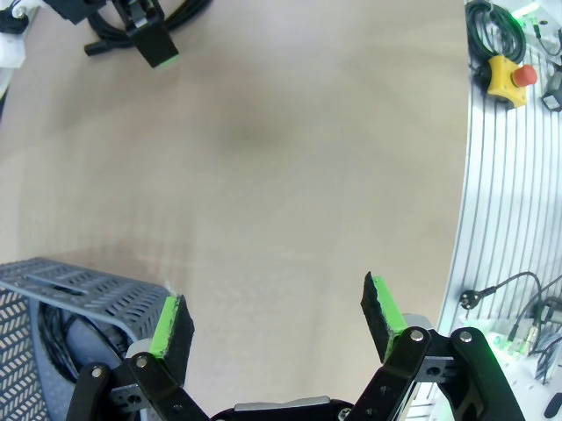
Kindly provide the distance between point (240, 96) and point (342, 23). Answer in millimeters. 148 mm
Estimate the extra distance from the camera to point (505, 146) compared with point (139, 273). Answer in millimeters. 170 mm
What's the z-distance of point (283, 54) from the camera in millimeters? 312 mm
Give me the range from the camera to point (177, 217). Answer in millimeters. 315 mm
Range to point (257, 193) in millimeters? 319 mm
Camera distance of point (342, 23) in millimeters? 314 mm
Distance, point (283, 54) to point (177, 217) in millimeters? 206 mm
